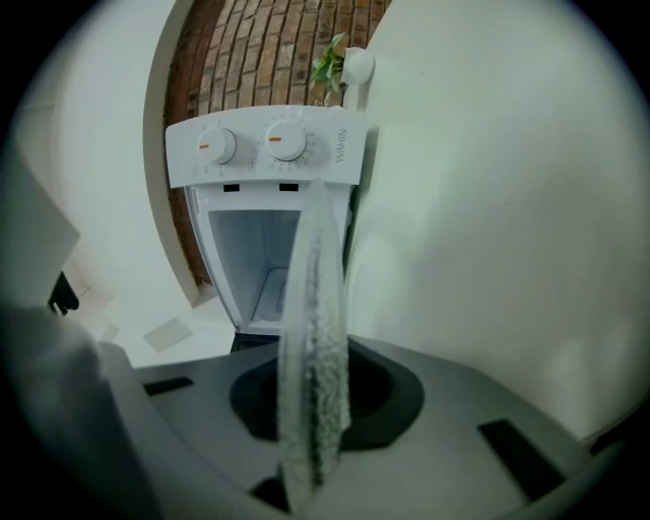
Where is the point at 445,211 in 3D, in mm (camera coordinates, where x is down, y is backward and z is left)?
(-27, -75, -66)

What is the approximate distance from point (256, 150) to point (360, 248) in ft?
0.562

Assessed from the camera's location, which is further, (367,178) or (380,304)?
(367,178)

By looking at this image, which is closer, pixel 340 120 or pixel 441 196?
pixel 441 196

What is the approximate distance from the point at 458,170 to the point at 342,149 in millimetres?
118

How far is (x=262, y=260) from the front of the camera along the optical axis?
484 millimetres

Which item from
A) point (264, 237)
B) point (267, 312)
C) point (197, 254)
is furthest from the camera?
point (197, 254)

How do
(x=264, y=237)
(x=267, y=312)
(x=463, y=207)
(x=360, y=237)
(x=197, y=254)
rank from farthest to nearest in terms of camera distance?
(x=197, y=254) → (x=264, y=237) → (x=267, y=312) → (x=360, y=237) → (x=463, y=207)

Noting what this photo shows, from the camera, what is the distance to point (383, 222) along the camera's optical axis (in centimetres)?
14.9

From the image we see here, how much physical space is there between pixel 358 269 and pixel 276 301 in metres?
0.338

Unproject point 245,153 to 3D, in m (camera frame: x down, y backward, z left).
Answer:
(-0.111, -0.131, 0.090)

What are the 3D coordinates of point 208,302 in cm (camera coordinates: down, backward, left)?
(21.9, -63.7, 61.4)

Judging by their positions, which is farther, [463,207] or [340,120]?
[340,120]

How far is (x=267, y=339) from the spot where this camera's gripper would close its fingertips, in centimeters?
29.7

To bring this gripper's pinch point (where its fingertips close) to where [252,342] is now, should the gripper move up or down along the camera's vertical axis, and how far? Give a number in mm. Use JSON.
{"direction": "down", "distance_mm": 146}

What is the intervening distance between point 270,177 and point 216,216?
0.446 ft

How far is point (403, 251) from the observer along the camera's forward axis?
118mm

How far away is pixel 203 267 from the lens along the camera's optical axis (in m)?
0.651

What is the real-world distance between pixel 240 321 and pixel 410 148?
0.430 m

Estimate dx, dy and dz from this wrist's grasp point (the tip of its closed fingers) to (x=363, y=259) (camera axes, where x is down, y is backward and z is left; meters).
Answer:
(-0.052, -0.093, -0.049)

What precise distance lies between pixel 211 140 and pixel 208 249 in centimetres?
17.4

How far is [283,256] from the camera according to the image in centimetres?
54.3

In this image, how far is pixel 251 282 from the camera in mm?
384

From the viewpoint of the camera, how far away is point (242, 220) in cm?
31.4

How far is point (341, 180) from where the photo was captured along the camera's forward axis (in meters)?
0.157

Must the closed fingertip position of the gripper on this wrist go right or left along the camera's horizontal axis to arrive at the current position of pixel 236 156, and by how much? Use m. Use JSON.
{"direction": "left", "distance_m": 0.094}

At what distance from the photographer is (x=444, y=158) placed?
2.68 inches
